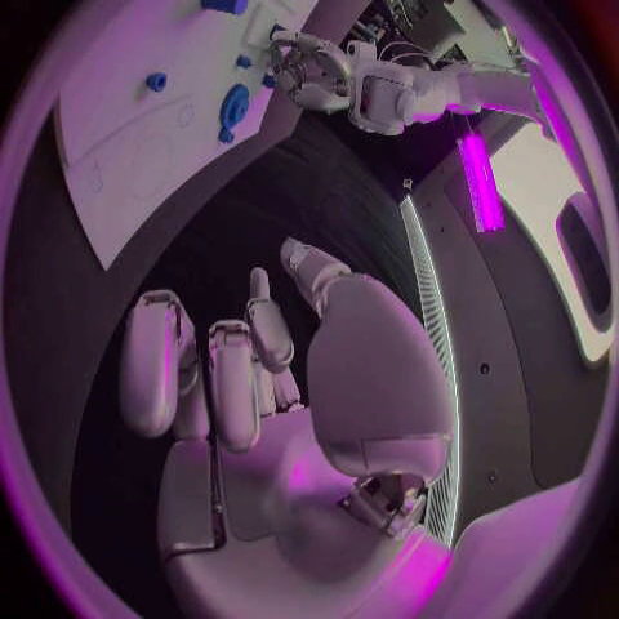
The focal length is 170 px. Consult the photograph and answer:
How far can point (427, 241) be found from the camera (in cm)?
216.9

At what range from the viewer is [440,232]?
194.2 cm

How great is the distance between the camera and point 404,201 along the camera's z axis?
2978 mm

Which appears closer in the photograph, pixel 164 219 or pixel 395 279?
pixel 164 219

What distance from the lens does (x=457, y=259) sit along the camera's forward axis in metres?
1.595

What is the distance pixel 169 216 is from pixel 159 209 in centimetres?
3.3

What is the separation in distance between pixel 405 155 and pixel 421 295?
2.126m

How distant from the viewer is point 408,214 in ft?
9.088

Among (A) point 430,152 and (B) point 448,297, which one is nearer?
(B) point 448,297

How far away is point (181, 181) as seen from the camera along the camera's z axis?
184mm

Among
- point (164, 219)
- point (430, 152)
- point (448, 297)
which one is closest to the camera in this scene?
point (164, 219)

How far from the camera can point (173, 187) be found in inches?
6.87

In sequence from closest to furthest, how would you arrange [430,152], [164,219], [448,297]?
[164,219]
[448,297]
[430,152]

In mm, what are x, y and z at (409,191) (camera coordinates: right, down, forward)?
(2102, -1905, 2817)

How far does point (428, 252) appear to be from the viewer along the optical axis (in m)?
2.101

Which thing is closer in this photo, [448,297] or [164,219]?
[164,219]

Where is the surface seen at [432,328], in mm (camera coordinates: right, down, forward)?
(1514, 180, 1727)

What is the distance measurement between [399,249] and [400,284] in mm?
570

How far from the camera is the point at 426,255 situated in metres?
2.137

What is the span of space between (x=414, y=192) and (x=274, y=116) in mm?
3530

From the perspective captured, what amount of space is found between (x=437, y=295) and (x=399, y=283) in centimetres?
60.7

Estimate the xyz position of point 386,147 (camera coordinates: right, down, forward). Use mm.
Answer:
(1447, -2315, 2382)

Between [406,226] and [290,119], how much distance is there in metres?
3.030
